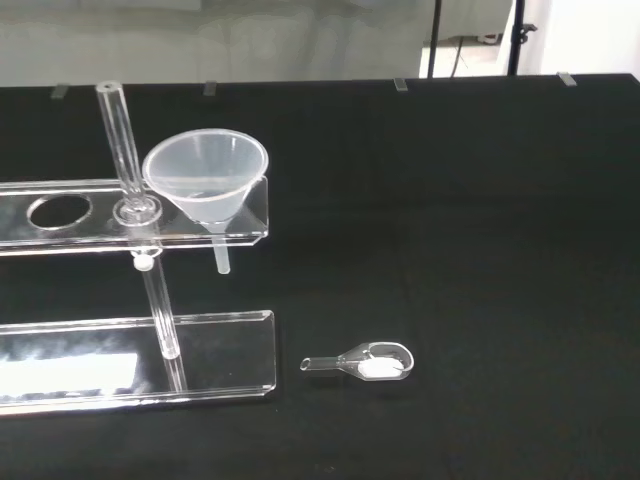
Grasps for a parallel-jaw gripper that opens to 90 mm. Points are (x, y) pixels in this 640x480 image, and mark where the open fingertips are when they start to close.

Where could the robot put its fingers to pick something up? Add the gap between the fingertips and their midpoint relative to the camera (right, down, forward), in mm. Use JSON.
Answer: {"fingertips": [[376, 376], [389, 338]], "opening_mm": 48, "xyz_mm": [58, 113, 592]}

